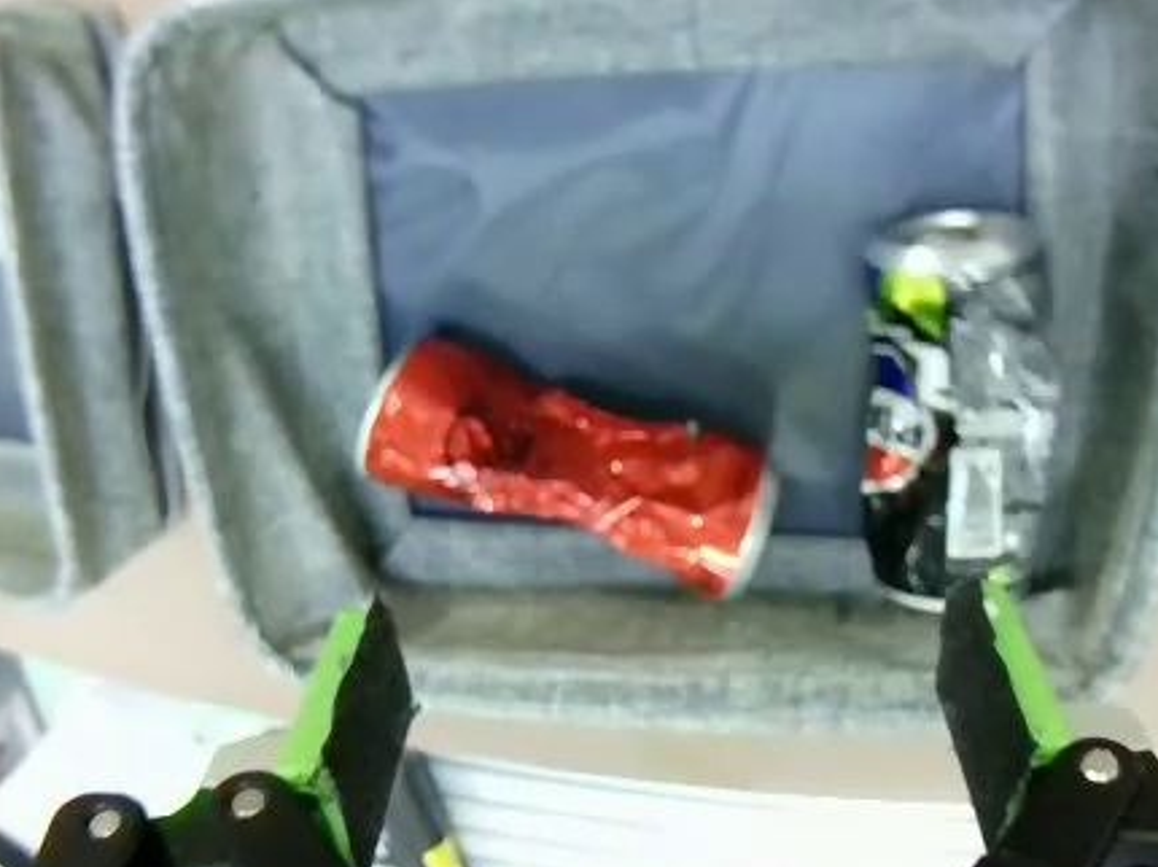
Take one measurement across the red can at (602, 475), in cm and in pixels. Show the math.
Actual size ~ 12.3 cm
Edges: (375, 398), (765, 531)
Size in the image = sqrt((765 - 375)**2 + (531 - 398)**2) = 412 px
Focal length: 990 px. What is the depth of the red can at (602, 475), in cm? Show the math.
Distance = focal length * actual size / size in the image = 990 * 12.3 / 412 = 29.6 cm
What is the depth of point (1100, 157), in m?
0.266
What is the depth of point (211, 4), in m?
0.226
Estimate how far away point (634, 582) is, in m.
0.349
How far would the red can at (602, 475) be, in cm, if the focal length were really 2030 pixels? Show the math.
Distance = focal length * actual size / size in the image = 2030 * 12.3 / 412 = 60.6 cm
